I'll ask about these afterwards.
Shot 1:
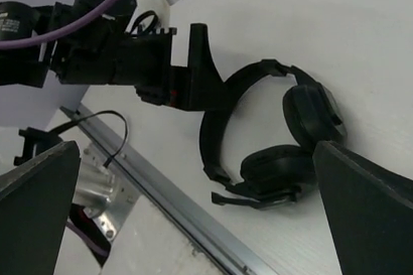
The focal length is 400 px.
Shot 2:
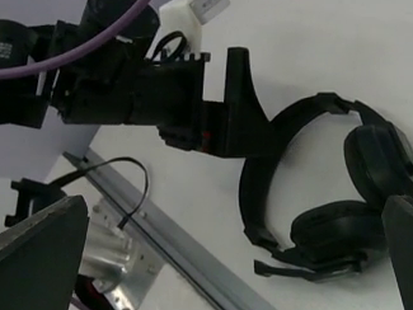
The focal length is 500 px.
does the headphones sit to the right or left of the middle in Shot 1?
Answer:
right
